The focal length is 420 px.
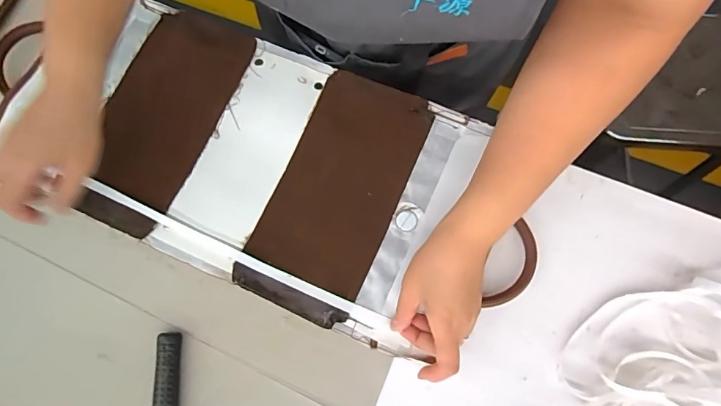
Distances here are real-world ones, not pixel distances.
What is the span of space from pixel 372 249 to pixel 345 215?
44 millimetres

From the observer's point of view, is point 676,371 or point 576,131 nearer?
point 576,131

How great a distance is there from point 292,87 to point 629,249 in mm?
381

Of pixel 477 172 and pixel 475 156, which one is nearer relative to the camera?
pixel 477 172

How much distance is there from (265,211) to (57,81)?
20.0 centimetres

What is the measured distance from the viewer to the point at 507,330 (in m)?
0.403

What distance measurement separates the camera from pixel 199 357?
38.3 cm

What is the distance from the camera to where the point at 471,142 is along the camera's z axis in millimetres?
430

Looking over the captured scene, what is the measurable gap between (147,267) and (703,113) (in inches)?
40.79

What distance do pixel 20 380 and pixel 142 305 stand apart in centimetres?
12.6

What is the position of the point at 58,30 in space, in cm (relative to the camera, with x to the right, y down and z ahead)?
(-23.6, -13.4, 32.9)

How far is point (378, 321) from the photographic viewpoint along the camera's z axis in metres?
0.391

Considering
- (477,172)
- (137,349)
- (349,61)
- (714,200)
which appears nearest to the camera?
(477,172)

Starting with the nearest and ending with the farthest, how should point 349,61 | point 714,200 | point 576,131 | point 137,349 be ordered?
point 576,131, point 137,349, point 349,61, point 714,200

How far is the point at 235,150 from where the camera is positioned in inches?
17.56

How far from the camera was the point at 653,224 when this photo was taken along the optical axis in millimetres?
432

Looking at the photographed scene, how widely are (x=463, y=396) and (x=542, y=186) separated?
7.88 inches

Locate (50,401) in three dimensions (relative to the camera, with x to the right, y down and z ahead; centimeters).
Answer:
(-27.7, 17.7, 36.7)

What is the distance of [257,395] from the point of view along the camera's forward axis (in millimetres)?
375

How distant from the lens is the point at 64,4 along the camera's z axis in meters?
0.326

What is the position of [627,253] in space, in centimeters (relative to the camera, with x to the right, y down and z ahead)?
(26.1, 5.0, 42.2)

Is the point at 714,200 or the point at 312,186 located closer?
the point at 312,186

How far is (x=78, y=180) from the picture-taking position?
37.1 cm
